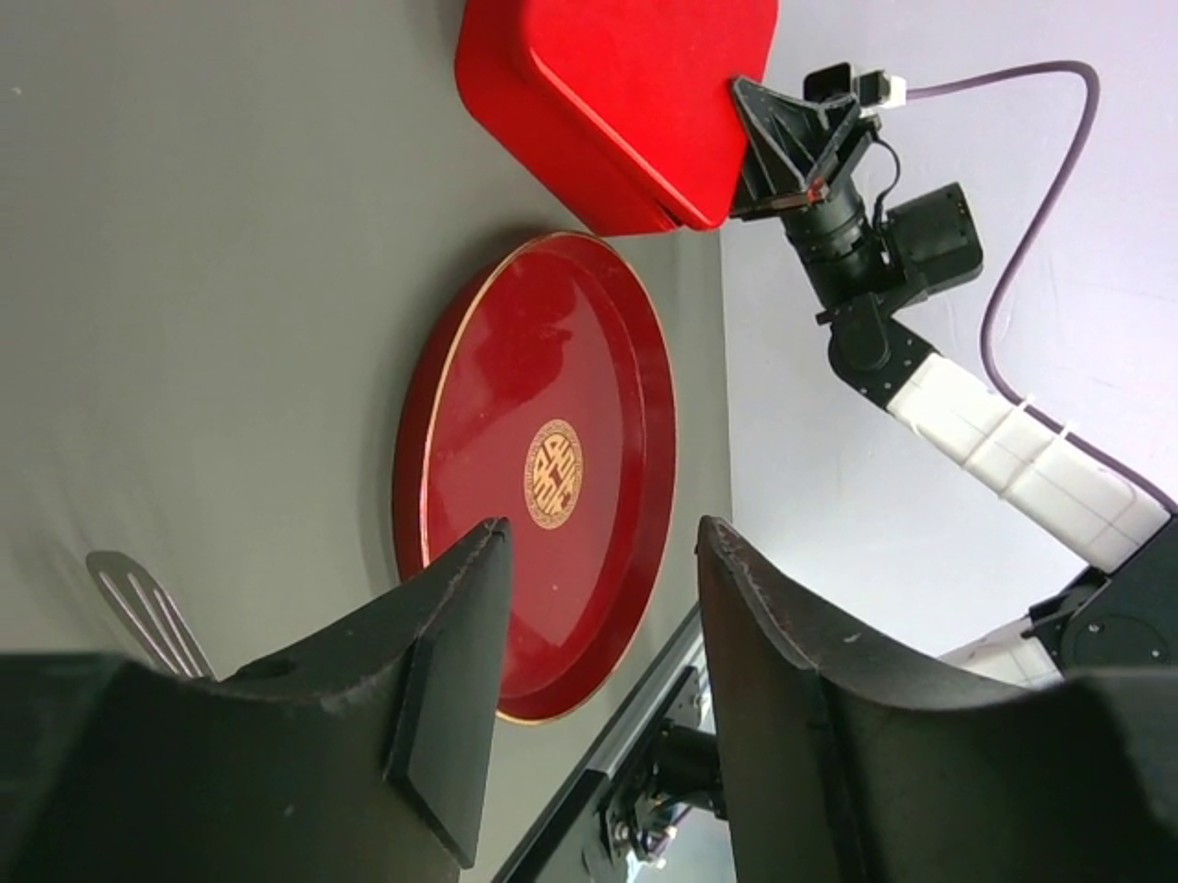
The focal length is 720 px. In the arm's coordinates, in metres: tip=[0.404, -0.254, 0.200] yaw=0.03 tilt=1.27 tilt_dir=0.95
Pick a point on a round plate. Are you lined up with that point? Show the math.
Round plate: pixel (538, 422)
Spot straight below the gripper: (125, 502)
Error right in the picture ≈ 0.245 m
Error up in the picture ≈ 0.032 m
Picture right, in the arm's axes = (cos(yaw), sin(yaw)) = (cos(0.03), sin(0.03)) = (1.000, 0.030)
Picture up, in the arm's axes = (-sin(yaw), cos(yaw)) = (-0.030, 1.000)
Move = error right × picture right + error up × picture up = 0.245 × (1.000, 0.030) + 0.032 × (-0.030, 1.000) = (0.244, 0.039) m
New position = tip + move = (0.404, -0.254) + (0.244, 0.039) = (0.648, -0.215) m
Length of the move = √(0.244² + 0.039²) = 0.247 m
Lined up (within 0.02 m)? 0.247 ≥ 0.02, so no
